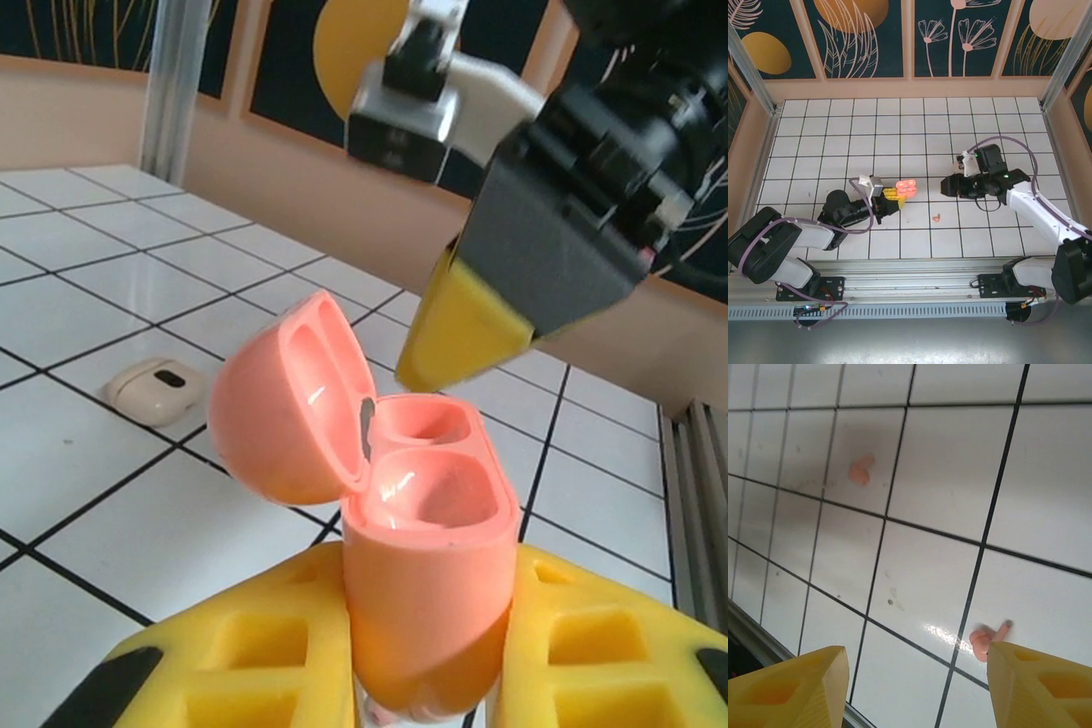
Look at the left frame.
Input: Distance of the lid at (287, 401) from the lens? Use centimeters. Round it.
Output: 7 cm.
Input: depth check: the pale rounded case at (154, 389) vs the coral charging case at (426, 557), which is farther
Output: The pale rounded case.
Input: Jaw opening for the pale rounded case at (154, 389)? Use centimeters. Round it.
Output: 4 cm.
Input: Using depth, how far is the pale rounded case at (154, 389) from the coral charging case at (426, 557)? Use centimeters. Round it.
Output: 32 cm.
